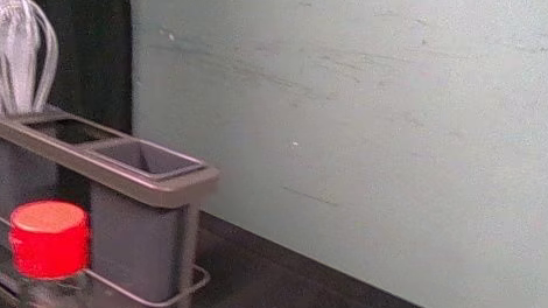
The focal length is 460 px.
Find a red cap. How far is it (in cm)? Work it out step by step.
Position in the image: (49, 232)
Edges: (9, 239), (86, 239)
Apparent span = 86 - 9 = 77 px
Actual span: about 2.9 cm
Depth = focal length * actual span / apparent span = 460 * 2.9 / 77 = 17.3 cm
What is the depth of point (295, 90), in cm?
82.6
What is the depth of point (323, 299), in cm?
47.8
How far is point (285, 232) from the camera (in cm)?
93.1
